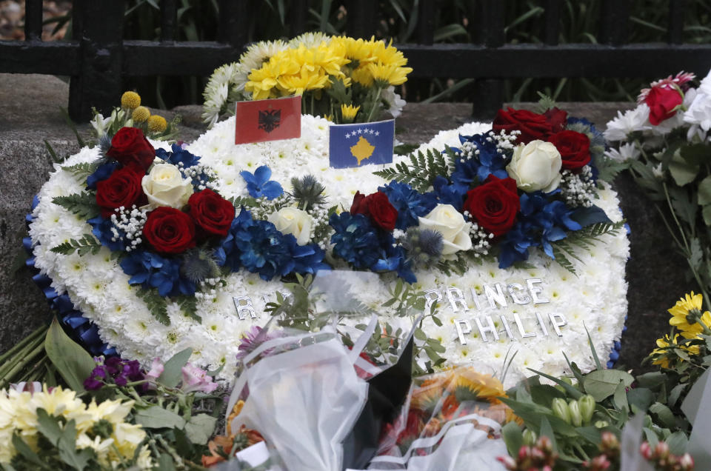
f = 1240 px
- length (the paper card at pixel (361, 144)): 0.08 m
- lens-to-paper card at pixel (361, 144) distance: 1.46 m
